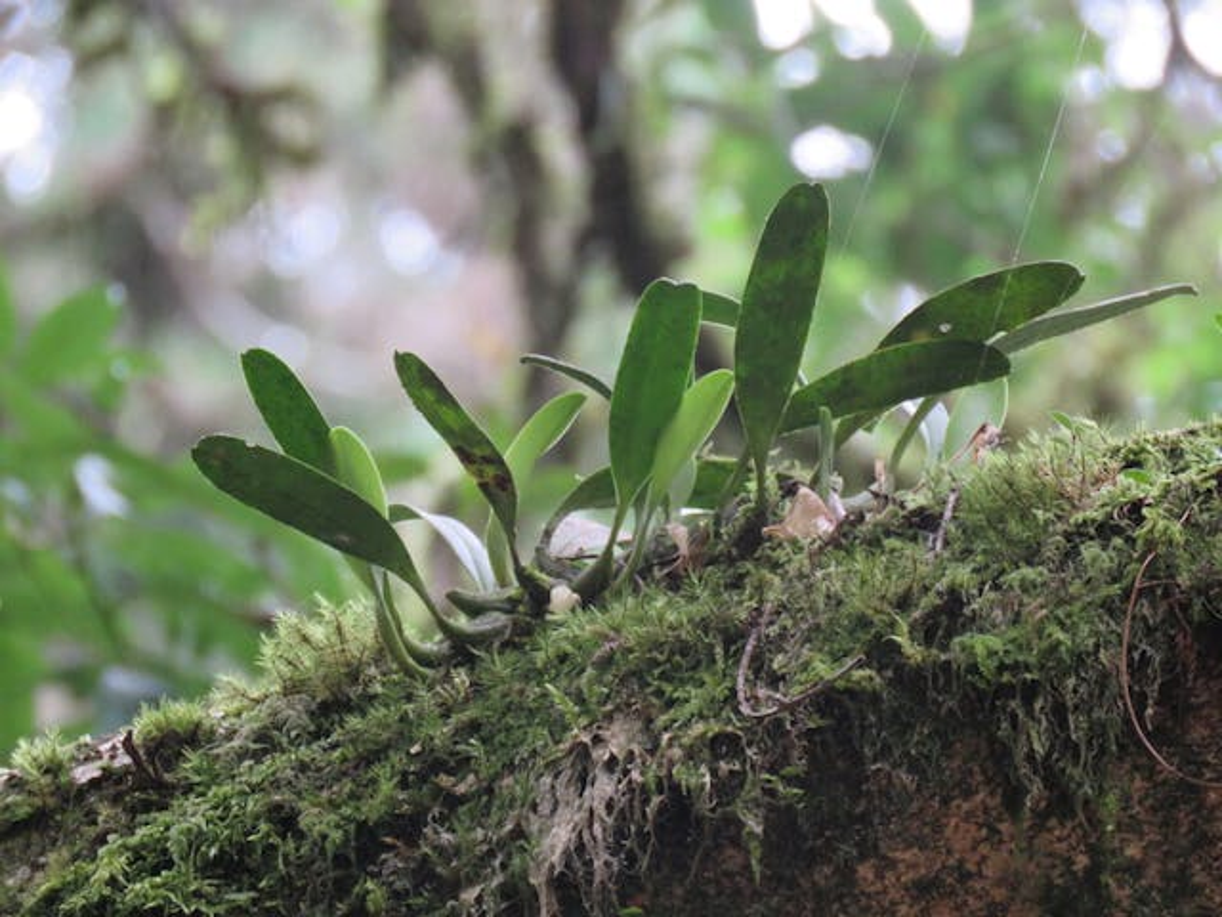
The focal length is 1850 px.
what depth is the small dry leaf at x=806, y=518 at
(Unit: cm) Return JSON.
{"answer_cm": 55.9}

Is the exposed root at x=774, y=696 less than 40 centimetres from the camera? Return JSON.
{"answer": false}

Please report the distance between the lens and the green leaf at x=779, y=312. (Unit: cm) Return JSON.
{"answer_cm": 54.2}

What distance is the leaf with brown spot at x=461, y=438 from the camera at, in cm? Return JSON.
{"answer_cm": 55.5}

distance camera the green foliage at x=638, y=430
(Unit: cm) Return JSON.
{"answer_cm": 56.2}

